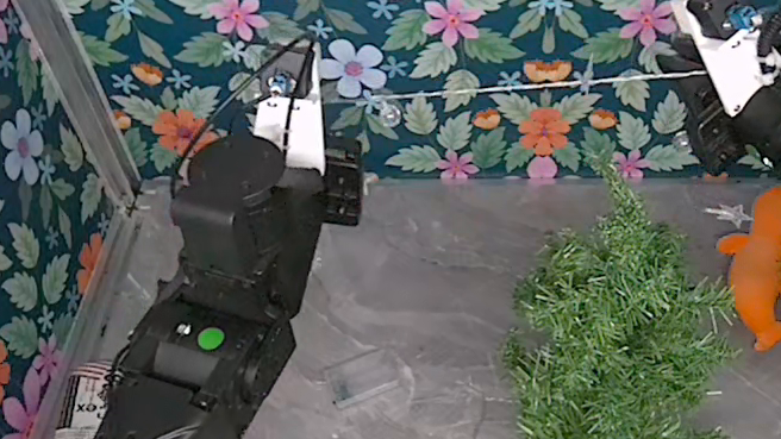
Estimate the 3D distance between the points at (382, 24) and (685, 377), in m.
0.584
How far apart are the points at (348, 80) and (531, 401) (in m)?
0.573
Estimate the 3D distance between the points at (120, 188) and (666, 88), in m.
0.774
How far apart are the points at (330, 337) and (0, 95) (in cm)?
45.8
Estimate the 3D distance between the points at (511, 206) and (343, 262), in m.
0.253
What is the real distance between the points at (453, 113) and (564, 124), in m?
0.153
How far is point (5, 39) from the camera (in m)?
0.991
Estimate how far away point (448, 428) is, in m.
0.992
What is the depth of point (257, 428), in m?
0.995
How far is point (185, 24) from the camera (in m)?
1.052
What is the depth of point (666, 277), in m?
0.680
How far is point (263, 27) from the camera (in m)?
1.069
